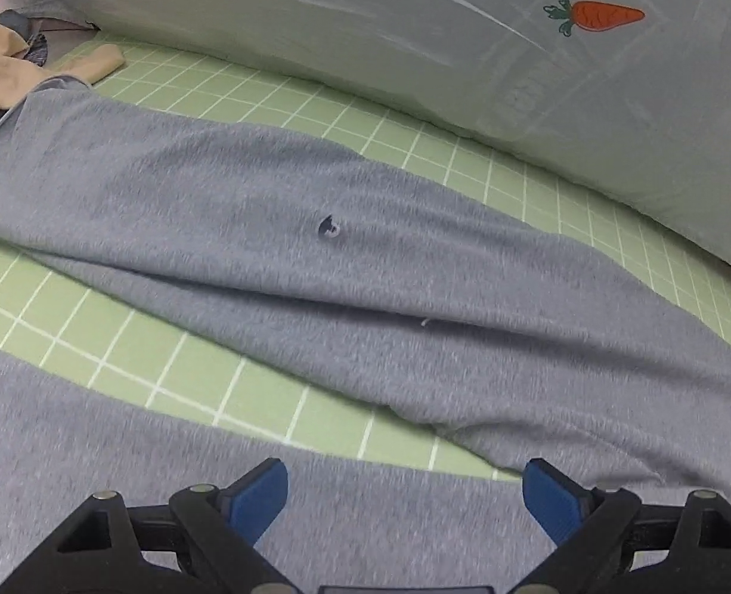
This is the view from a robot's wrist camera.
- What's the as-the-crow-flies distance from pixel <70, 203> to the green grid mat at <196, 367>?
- That's roughly 17.8 centimetres.
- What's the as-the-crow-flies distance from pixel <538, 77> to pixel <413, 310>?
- That's roughly 27.8 centimetres.
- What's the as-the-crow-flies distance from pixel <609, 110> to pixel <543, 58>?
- That's roughly 8.8 centimetres.
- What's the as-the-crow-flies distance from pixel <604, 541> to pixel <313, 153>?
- That's roughly 32.6 centimetres.
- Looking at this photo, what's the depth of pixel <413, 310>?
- Around 25.2 centimetres.
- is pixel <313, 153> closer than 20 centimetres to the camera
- No
